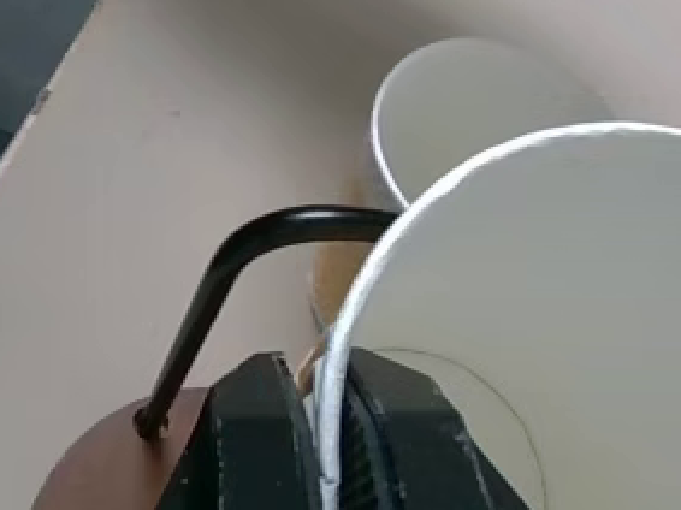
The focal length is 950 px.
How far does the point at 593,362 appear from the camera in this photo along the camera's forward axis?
137mm

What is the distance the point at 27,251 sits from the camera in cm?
28.4

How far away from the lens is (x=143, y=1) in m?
0.347

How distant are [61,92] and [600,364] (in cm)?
23.2

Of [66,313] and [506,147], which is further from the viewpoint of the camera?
[66,313]

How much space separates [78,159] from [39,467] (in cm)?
10.3

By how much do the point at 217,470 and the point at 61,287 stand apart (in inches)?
8.89

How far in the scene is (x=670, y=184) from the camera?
10.3 cm

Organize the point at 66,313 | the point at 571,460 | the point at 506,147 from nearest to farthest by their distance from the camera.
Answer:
the point at 506,147
the point at 571,460
the point at 66,313

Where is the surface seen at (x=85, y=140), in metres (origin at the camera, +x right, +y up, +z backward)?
(-0.084, 0.038, -0.310)

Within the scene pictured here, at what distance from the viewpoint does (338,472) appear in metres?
0.077

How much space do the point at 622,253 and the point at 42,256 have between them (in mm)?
210

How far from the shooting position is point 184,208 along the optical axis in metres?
0.310

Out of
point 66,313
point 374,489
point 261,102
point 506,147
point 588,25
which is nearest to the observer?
point 374,489

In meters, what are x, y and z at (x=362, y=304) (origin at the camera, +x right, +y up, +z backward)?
(0.002, -0.005, -0.088)

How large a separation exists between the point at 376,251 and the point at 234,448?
2.5 centimetres

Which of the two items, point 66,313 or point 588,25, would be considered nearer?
point 66,313

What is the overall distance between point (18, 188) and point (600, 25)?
10.16 inches

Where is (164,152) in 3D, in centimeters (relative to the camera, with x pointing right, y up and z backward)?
(-5.9, 3.4, -31.8)

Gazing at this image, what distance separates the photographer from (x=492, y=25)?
1.318ft

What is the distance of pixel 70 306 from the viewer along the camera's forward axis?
28.1cm

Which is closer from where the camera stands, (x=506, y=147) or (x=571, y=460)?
(x=506, y=147)

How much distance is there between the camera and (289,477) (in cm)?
7.0
